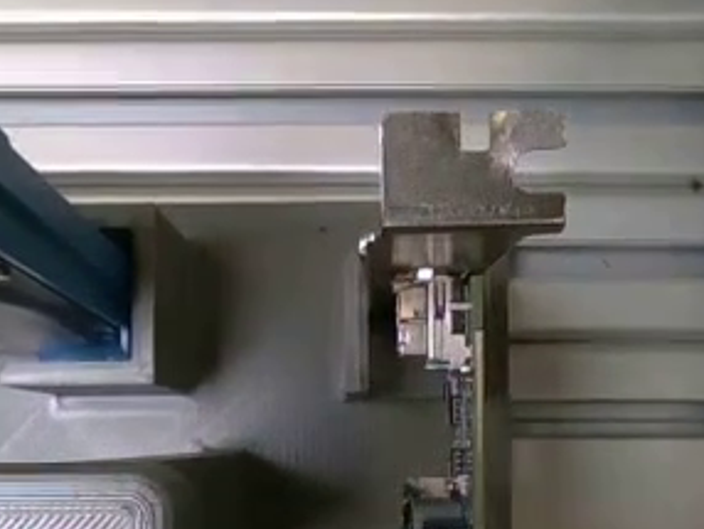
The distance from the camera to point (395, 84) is 256mm.
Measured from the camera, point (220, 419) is 234mm away.
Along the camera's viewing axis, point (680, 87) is 254mm out.
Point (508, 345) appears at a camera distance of 241mm.
